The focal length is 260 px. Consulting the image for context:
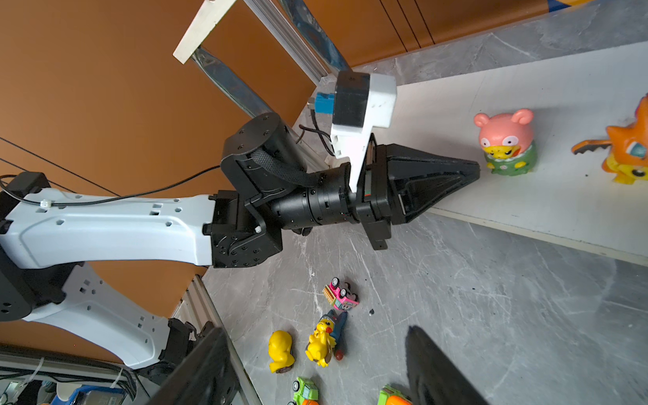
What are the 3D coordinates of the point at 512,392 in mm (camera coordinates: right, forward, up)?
(170, 253, -161)

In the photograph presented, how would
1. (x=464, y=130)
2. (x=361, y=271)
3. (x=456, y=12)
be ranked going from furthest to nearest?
1. (x=456, y=12)
2. (x=361, y=271)
3. (x=464, y=130)

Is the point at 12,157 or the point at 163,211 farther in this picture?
the point at 12,157

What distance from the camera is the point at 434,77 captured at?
513 millimetres

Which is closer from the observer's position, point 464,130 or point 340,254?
point 464,130

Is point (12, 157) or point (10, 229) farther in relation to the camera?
point (12, 157)

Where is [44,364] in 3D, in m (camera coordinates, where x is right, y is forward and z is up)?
(-0.647, 0.604, -0.350)

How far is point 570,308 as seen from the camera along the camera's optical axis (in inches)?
9.97

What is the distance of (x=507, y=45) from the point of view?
0.43 meters

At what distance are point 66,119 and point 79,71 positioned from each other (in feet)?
0.34

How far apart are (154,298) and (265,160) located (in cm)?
72.7

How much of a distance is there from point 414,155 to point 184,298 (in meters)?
0.78

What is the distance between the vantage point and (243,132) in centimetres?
25.2

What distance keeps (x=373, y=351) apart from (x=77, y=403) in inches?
32.04

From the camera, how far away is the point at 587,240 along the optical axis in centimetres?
21.4

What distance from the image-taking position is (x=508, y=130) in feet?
0.76

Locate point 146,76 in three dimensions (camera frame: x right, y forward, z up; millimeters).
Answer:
(-440, 625, 293)

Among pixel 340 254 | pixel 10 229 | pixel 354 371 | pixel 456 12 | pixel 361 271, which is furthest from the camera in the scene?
pixel 456 12

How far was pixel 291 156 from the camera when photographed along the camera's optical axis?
0.25m

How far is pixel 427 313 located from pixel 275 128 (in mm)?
269

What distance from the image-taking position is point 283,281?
52.5cm

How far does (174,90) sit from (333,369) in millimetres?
698

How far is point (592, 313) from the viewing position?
24.3 centimetres
